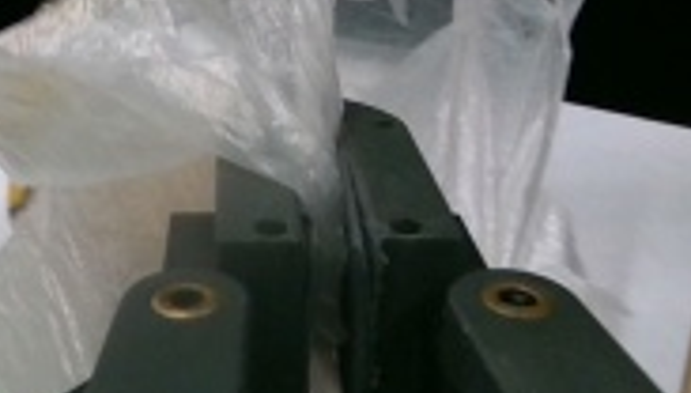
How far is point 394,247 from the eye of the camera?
0.264 ft

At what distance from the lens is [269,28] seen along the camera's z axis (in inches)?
4.27

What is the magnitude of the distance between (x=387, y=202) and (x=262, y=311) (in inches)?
0.69

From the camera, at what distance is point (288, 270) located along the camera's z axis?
81 mm

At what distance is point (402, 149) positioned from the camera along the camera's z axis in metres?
0.102

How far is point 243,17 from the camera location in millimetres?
110

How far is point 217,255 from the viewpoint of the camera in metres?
0.083

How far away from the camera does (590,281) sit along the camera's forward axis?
18.78 inches

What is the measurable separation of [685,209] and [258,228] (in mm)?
505

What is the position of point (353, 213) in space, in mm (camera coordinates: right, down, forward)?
(1, 2, 91)

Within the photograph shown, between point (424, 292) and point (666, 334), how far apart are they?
1.315 ft

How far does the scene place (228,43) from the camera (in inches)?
4.20

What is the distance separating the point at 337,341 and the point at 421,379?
13 millimetres

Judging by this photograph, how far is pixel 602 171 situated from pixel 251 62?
50.3cm

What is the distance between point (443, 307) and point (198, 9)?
5.9 cm

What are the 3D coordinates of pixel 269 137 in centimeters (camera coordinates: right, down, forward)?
(-0.9, -0.7, 9.7)

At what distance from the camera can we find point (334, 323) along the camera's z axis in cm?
9.3

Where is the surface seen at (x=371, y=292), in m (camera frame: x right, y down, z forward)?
(0.002, 0.009, 0.082)
